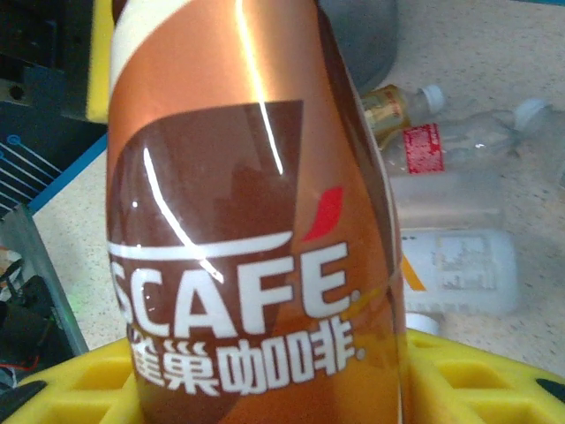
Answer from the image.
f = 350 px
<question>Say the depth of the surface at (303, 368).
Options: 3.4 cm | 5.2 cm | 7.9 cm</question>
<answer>5.2 cm</answer>
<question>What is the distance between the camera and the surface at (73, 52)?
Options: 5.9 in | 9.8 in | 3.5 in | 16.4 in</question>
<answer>5.9 in</answer>
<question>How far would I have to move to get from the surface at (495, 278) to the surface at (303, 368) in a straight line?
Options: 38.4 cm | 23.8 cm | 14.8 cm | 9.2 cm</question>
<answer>23.8 cm</answer>
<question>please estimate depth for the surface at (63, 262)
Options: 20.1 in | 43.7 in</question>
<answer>20.1 in</answer>
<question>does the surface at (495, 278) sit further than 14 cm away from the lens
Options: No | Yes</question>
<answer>Yes</answer>
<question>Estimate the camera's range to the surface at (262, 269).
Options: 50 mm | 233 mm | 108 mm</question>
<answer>50 mm</answer>
